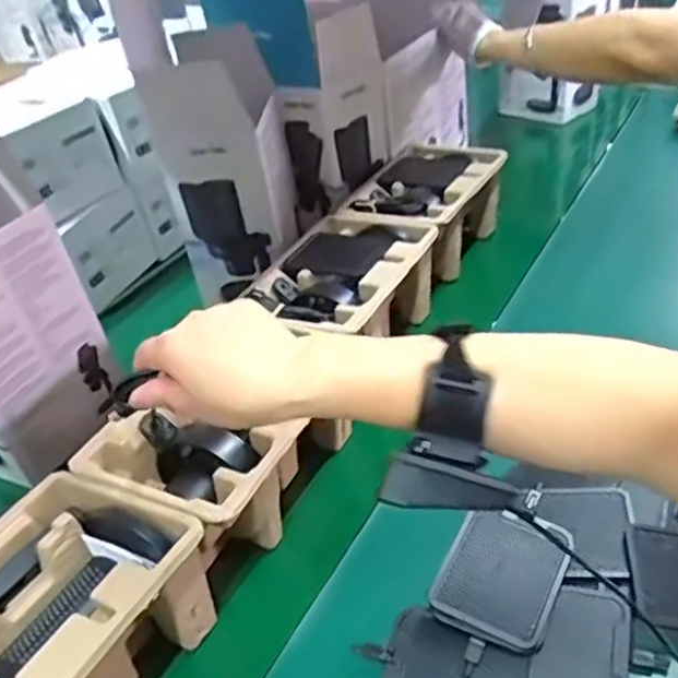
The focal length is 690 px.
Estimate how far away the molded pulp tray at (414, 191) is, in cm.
91.5
